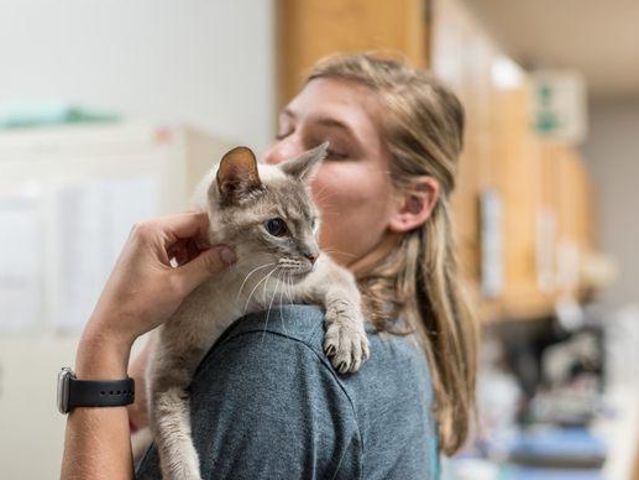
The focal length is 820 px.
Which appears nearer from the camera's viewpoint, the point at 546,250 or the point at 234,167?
the point at 234,167

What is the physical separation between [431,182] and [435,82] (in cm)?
16

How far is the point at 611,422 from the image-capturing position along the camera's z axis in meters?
3.56

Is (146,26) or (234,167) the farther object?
(146,26)

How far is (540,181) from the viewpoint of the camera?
3830 mm

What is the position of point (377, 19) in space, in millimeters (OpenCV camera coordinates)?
(129, -491, 1818)

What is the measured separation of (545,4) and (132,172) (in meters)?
3.16

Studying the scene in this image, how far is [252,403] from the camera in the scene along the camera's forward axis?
80 centimetres

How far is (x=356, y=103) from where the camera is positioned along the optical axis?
111 cm

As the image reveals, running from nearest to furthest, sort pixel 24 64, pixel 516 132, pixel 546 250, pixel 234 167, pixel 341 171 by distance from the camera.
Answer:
pixel 234 167 < pixel 341 171 < pixel 24 64 < pixel 516 132 < pixel 546 250

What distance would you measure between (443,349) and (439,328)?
3 centimetres

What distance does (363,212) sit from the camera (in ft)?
3.70

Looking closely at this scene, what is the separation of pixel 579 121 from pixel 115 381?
11.7 feet

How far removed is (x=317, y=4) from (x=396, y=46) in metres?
0.23

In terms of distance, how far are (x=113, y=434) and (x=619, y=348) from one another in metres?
4.34

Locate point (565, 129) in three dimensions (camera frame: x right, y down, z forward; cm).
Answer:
(120, -54, 396)

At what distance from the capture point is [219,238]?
0.88 m

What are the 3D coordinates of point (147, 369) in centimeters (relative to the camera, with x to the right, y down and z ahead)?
(-20, 15, 98)

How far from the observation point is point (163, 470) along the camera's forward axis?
2.73ft

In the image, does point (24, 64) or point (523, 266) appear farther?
point (523, 266)

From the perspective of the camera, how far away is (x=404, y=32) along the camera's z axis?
179 centimetres

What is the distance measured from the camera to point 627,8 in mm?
4100

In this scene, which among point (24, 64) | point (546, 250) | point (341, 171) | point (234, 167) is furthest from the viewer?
point (546, 250)
